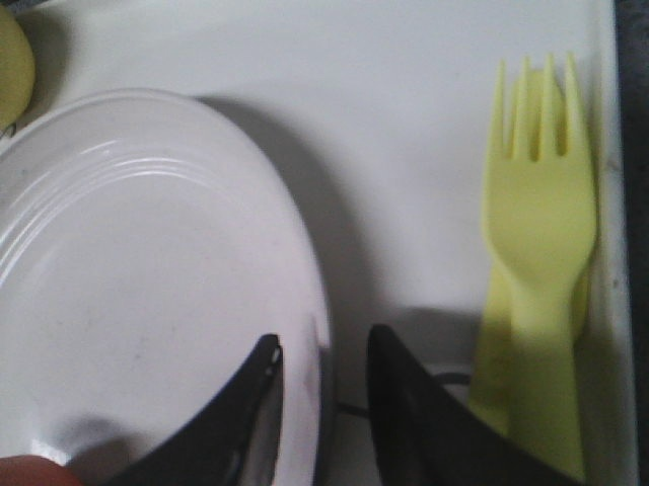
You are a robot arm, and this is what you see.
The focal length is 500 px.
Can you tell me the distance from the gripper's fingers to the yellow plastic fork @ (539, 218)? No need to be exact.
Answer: 2 in
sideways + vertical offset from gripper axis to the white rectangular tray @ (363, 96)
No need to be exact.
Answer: Right: 0 in, then up: 2 in
